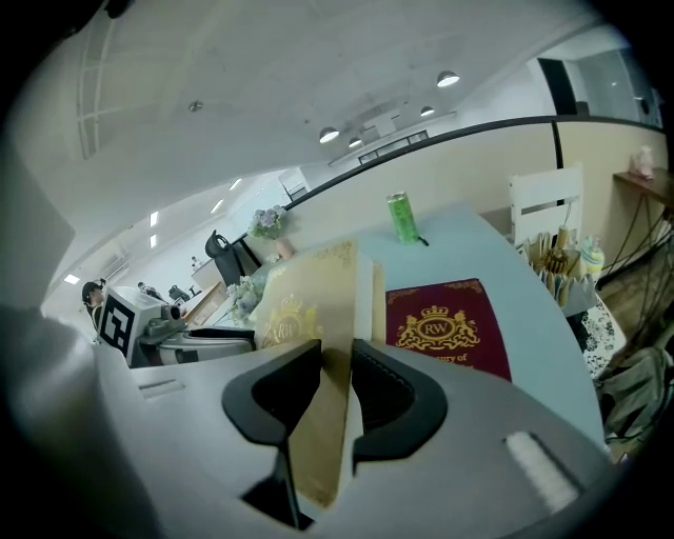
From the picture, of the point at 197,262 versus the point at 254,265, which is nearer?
the point at 254,265

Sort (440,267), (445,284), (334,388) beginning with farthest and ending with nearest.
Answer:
1. (440,267)
2. (445,284)
3. (334,388)

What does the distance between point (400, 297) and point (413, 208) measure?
0.51 meters

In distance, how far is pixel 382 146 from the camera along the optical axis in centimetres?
566.3

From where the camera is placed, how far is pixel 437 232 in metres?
0.43

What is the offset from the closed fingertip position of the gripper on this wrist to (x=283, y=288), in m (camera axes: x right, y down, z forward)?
(-0.048, -0.026, 0.047)

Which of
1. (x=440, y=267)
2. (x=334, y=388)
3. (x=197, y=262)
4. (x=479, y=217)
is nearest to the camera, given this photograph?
(x=334, y=388)

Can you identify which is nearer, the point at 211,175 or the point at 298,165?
the point at 211,175

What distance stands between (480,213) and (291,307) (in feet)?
2.52

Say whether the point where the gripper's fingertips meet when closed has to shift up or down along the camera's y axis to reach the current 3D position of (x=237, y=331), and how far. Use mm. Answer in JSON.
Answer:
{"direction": "down", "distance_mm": 41}

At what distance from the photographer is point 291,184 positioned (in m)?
5.09

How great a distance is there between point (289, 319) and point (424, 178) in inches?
25.97

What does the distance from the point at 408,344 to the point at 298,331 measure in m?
0.13

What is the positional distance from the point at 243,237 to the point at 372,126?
6.25m

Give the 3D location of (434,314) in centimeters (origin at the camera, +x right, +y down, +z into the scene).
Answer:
(12.6, 6.8, 18.3)

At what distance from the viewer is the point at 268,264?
1.02m

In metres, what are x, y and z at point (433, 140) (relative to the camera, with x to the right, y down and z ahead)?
(0.358, -0.458, 0.453)

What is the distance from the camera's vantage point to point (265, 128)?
2970mm

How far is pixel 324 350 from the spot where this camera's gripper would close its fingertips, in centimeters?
1.3

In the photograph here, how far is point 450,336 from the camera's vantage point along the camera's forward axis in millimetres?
150

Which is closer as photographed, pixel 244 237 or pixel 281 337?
pixel 281 337

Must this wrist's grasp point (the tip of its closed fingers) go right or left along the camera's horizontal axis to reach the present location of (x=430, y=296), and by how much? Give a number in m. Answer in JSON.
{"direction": "right", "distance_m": 0.141}

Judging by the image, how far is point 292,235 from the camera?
2.906 ft

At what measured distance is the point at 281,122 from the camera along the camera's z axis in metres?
3.23

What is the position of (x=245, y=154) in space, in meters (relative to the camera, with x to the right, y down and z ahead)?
(-1.961, -2.300, 2.691)

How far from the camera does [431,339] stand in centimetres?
15.9

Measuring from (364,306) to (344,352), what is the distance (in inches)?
1.42
